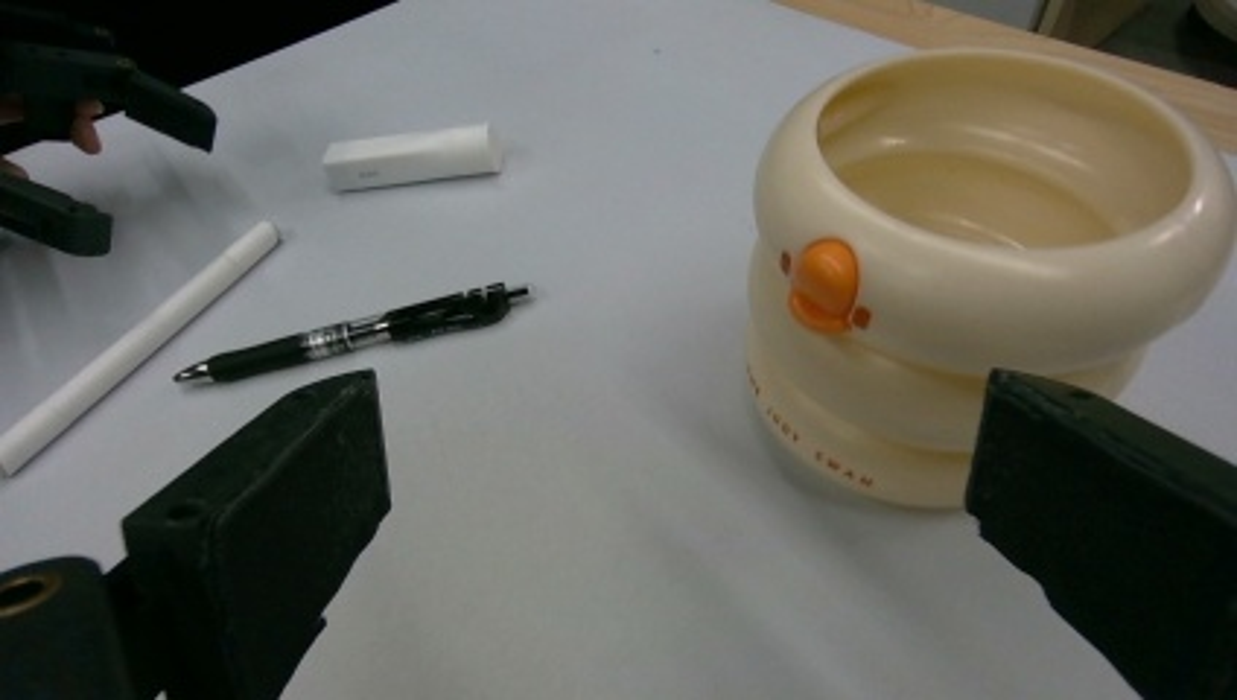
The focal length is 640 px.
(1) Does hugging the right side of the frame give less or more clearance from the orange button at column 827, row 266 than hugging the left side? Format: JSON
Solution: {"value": "less"}
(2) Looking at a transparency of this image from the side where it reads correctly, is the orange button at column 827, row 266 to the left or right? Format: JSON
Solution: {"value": "right"}
